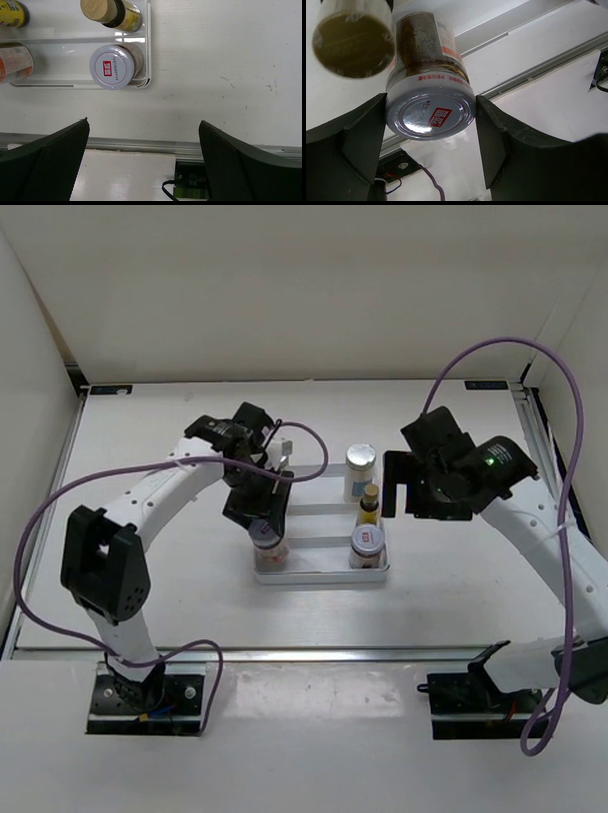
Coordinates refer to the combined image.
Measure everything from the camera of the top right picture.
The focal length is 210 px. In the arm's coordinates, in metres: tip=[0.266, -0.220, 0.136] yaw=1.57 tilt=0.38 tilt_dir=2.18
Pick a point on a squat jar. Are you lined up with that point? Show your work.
Squat jar: pixel (425, 50)
Spot straight below the gripper: (431, 99)
Offset right in the picture ≈ 0.001 m
Offset up in the picture ≈ 0.032 m
Picture right, in the arm's axes = (cos(yaw), sin(yaw)) = (cos(1.57), sin(1.57)) = (0.001, 1.000)
Picture up, in the arm's axes = (-sin(yaw), cos(yaw)) = (-1.000, 0.001)
Move = offset right × picture right + offset up × picture up = 0.001 × (0.001, 1.000) + 0.032 × (-1.000, 0.001) = (-0.032, 0.001) m
Goal = tip + move = (0.266, -0.220) + (-0.032, 0.001) = (0.234, -0.219) m
Length of the move = √((-0.032)² + 0.001²) = 0.032 m
Lined up (within 0.02 m)? 0.032 ≥ 0.02, so no
